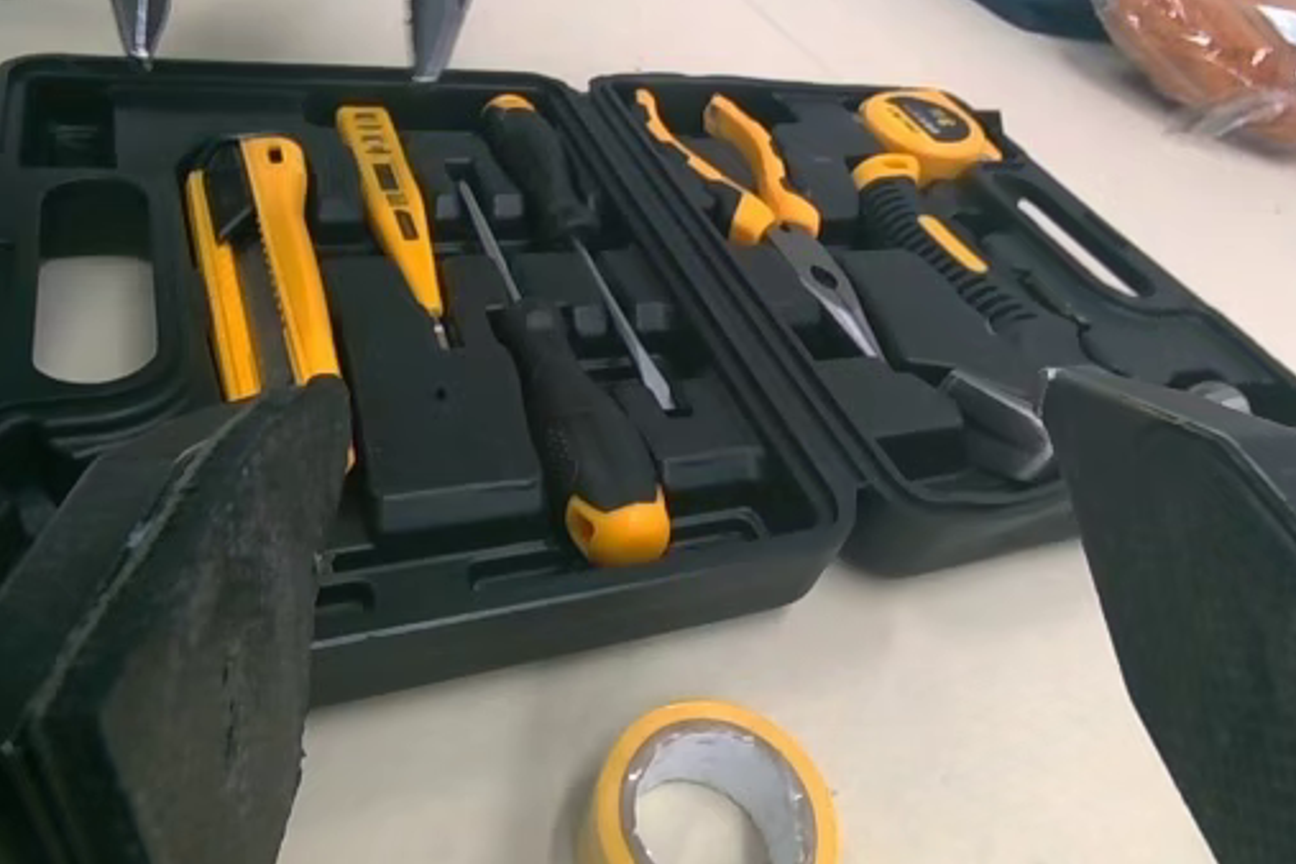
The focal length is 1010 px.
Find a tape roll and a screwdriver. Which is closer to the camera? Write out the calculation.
Tape roll: at (717, 745), depth ≈ 20.9 cm
Screwdriver: at (591, 451), depth ≈ 24.2 cm
Compare the depths: 20.9 < 24.2
Answer: tape roll
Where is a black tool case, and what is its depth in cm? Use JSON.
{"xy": [809, 451], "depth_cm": 25.6}
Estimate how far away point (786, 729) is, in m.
0.223
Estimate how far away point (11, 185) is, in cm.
26.8
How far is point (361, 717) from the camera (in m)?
0.203
